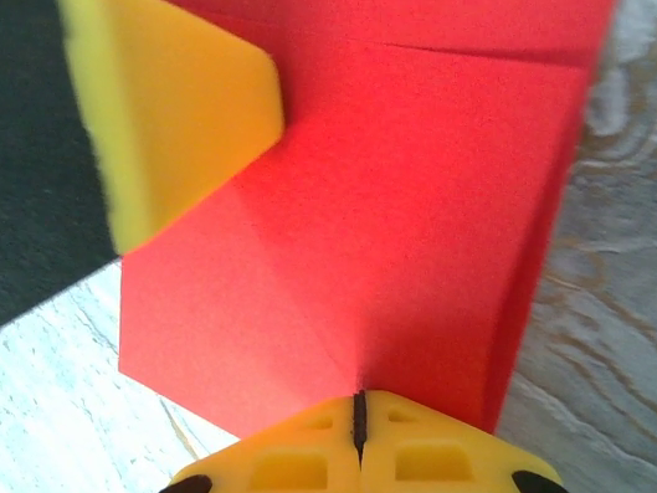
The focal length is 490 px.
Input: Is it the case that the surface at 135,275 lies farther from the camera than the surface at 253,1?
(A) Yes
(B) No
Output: (A) Yes
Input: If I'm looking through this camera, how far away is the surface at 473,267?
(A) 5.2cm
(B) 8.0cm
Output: (B) 8.0cm
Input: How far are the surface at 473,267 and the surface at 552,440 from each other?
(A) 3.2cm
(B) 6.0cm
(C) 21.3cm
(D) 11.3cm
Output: (A) 3.2cm
